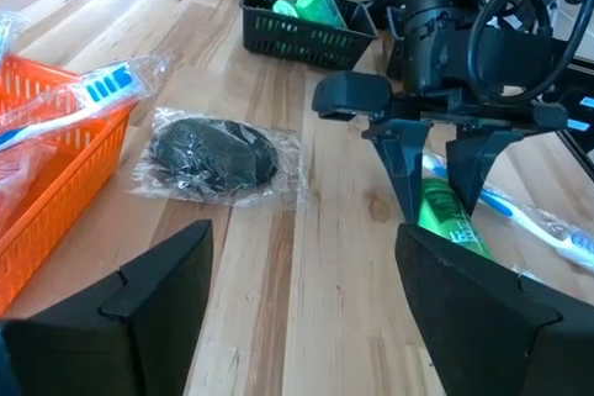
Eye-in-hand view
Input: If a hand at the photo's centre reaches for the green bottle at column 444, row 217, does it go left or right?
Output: right
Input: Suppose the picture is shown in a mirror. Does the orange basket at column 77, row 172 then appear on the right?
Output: yes
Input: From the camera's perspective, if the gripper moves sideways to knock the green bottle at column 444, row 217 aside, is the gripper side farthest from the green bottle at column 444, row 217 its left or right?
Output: left
